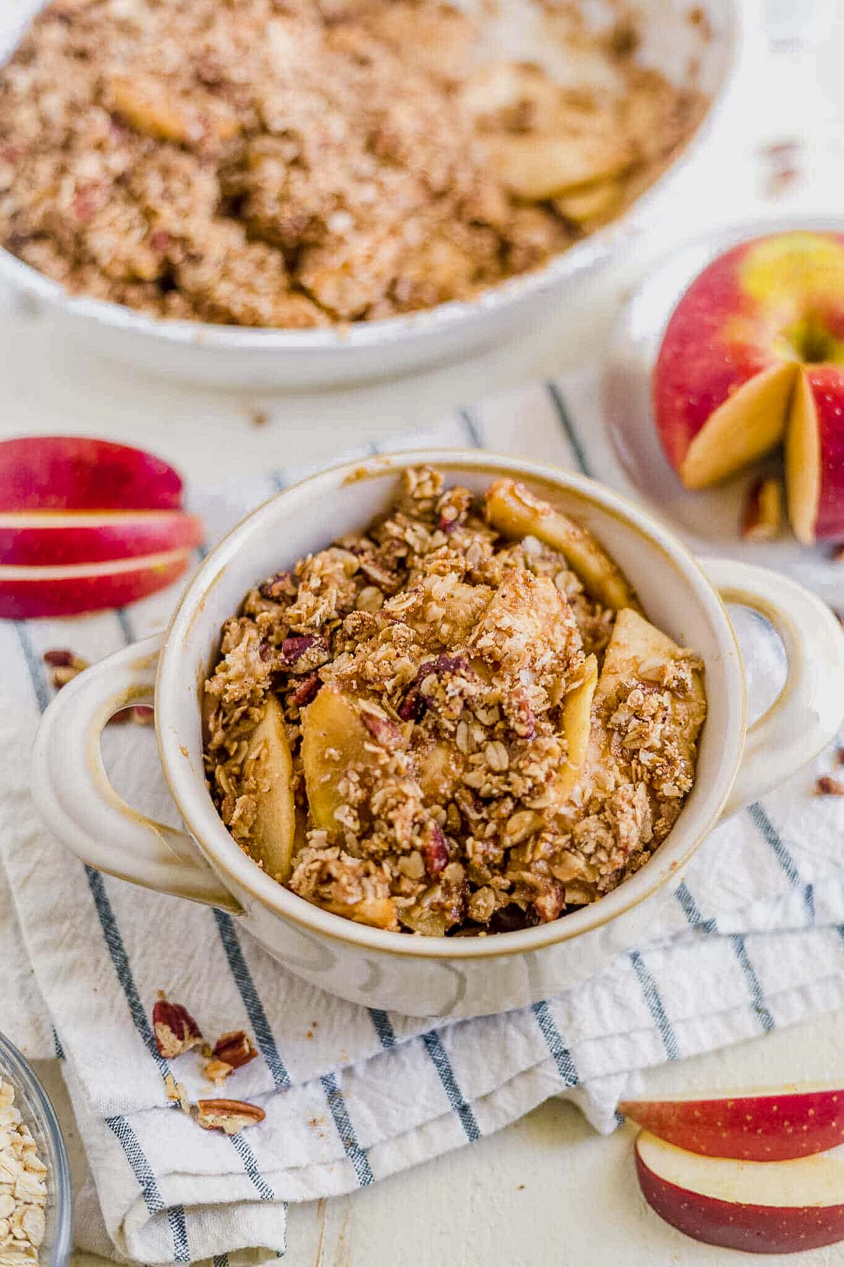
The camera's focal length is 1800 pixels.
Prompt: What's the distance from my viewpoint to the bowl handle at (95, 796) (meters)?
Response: 0.385 meters.

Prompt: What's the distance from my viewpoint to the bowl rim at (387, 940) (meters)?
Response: 0.360 meters.

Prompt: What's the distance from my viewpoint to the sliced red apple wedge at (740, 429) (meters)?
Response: 0.486 meters.

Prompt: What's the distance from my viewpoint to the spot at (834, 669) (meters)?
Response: 0.395 meters.

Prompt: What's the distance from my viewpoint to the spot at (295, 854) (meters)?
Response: 0.378 meters.

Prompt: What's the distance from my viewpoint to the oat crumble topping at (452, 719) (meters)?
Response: 0.379 meters.

